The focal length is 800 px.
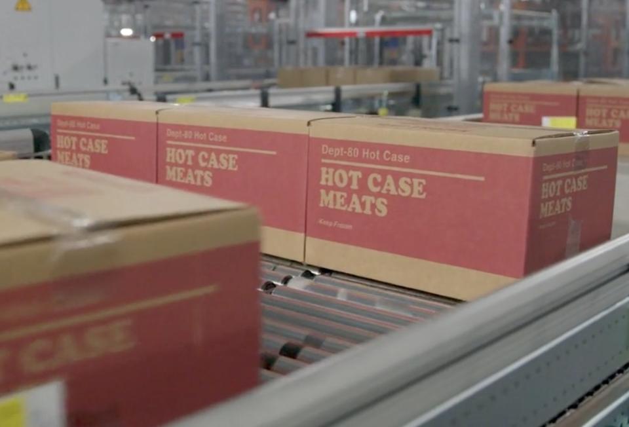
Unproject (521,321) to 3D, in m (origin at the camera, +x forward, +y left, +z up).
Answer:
(1.03, -0.27, -0.14)

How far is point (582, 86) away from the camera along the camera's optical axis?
2.94 m

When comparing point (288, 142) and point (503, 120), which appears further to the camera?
point (503, 120)

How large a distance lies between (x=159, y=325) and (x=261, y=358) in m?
0.42

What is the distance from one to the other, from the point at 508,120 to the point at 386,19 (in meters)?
5.26

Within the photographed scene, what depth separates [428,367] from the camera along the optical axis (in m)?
0.87

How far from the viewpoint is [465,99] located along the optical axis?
5.80 m

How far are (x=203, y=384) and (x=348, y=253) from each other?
67 cm

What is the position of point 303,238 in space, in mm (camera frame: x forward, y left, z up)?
(1498, 22, -47)

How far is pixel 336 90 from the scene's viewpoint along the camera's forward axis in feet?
14.8

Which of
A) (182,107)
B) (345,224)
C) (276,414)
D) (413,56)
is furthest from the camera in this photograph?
(413,56)

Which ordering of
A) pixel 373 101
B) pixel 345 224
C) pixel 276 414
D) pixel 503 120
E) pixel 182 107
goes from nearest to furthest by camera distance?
pixel 276 414 < pixel 345 224 < pixel 182 107 < pixel 503 120 < pixel 373 101

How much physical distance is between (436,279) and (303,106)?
334 cm

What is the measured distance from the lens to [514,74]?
7.43 metres

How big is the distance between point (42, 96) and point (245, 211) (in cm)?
316

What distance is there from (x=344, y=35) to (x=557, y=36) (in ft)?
7.57

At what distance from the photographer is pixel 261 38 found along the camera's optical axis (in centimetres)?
904

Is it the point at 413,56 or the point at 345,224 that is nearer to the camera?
the point at 345,224

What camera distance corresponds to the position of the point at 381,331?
48.6 inches

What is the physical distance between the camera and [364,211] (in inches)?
55.4

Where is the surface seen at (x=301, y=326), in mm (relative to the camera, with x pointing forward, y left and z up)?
(1276, 21, -181)

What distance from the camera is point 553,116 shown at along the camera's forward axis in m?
2.94

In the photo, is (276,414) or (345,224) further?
(345,224)
